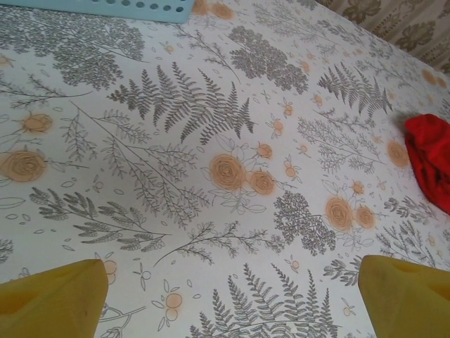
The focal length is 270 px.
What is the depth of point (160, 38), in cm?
31.6
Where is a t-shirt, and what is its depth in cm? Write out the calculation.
Location: (430, 158)
Opposite edges: (426, 114), (426, 197)
Size in the image = 197 - 114 = 83 px
True size ~ 12.6 cm
Depth = focal length * true size / size in the image = 270 * 12.6 / 83 = 41.0 cm
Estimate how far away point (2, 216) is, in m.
0.20
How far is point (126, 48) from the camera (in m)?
0.29
